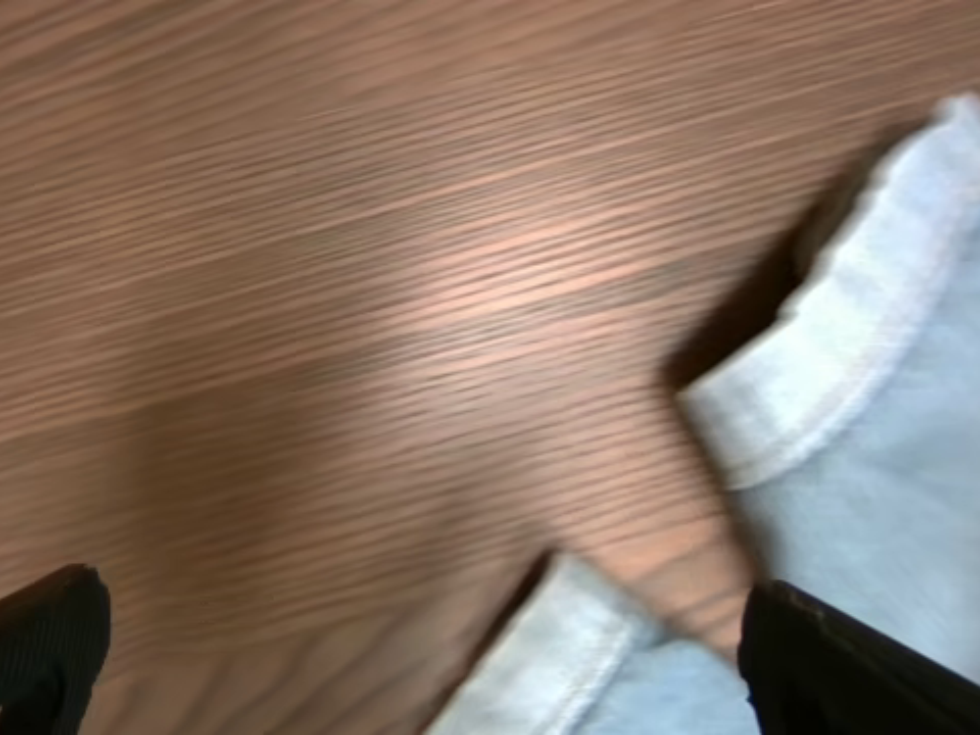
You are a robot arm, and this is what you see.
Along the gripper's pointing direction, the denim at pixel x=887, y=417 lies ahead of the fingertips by 0.133 metres.
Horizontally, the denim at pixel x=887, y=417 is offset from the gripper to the right.
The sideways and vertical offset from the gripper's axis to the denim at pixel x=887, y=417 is 0.165 metres to the right and 0.047 metres down.
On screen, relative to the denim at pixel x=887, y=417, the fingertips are lower.
